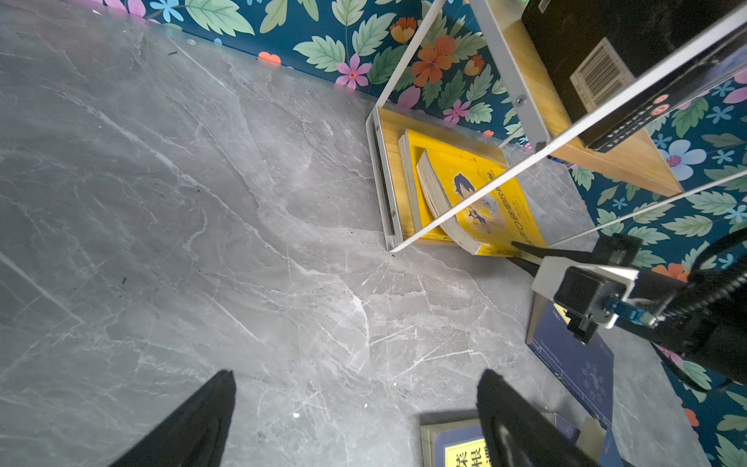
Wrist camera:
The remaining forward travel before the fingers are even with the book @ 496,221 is 0.25 m.
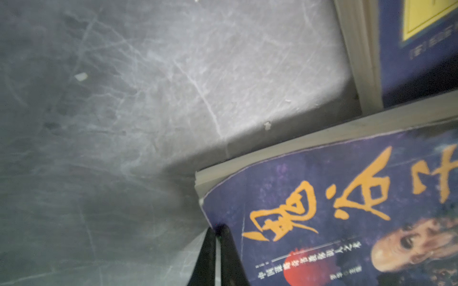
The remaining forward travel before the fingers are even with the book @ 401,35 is 0.03 m.
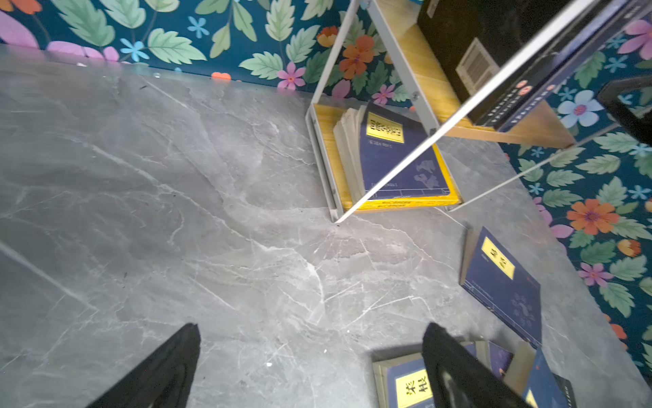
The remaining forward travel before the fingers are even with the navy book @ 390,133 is 0.30 m.
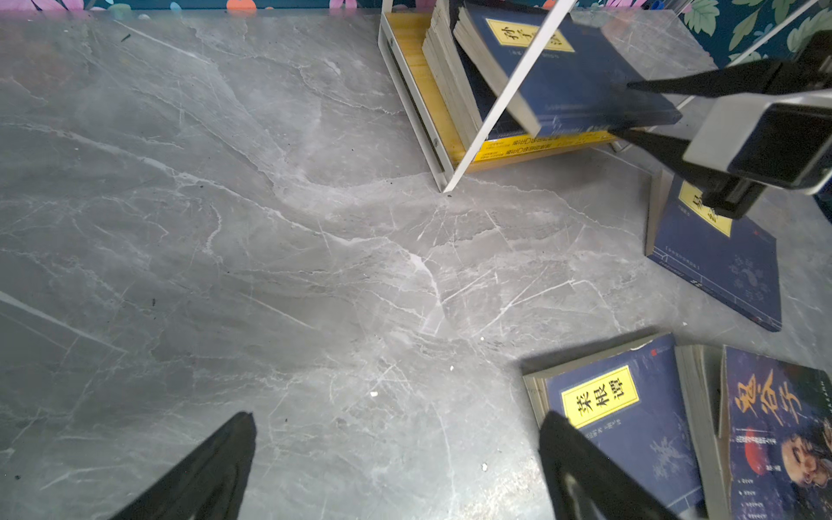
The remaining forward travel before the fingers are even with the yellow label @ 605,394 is 0.12 m.
